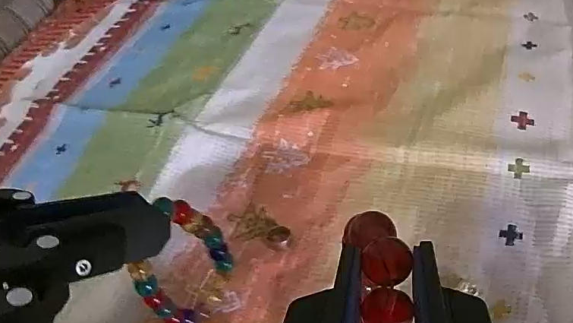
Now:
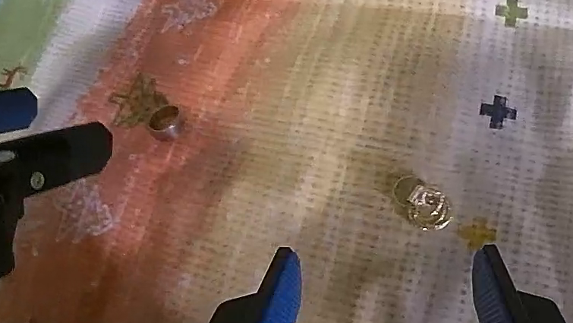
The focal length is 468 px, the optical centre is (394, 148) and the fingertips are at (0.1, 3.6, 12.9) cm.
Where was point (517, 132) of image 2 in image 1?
[523, 247]
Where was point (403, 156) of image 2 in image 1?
[449, 265]
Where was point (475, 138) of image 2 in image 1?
[496, 252]
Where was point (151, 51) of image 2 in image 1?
[258, 185]
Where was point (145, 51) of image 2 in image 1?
[253, 185]
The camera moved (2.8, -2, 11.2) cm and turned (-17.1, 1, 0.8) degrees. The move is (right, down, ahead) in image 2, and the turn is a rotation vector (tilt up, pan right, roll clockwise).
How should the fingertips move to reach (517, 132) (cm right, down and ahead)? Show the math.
In image 1: (523, 247)
Lens distortion: too large to triangulate
Depth ≈ 20.1 cm
Right of the camera = (x - centre x) · depth / focal length = (517 - 394) · 20.1 / 468 = 5.3 cm
Down from the camera = (y - centre y) · depth / focal length = (132 - 148) · 20.1 / 468 = -0.7 cm
From the fingertips = (right, down, depth) - fingertips = (5.3, -0.7, 20.1) - (0.1, 3.6, 12.9) = (5.2, -4.3, 7.2) cm
Would closing now pinch that exact spot? no
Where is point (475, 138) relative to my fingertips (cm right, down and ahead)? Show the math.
In image 1: (496, 252)
Lens distortion: too large to triangulate
Depth ≈ 20.2 cm
Right of the camera = (x - centre x) · depth / focal length = (475 - 394) · 20.2 / 468 = 3.5 cm
Down from the camera = (y - centre y) · depth / focal length = (138 - 148) · 20.2 / 468 = -0.4 cm
From the fingertips = (right, down, depth) - fingertips = (3.5, -0.4, 20.2) - (0.1, 3.6, 12.9) = (3.4, -4.0, 7.3) cm
Would closing now pinch that exact spot? no
